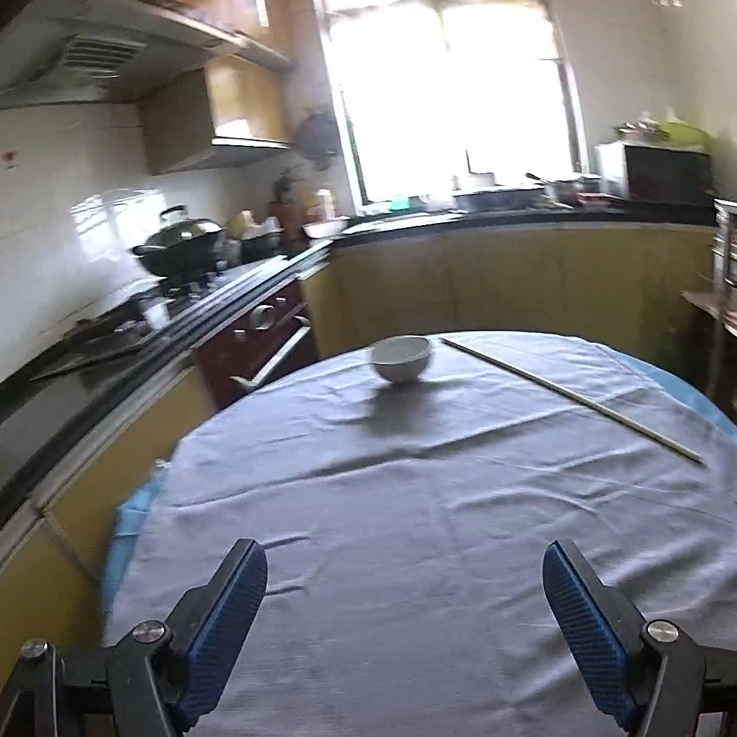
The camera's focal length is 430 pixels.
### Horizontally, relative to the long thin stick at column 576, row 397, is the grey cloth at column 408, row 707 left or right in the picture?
left

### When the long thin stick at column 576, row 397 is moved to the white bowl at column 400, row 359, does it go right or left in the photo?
left

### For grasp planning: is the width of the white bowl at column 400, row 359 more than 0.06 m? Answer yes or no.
yes

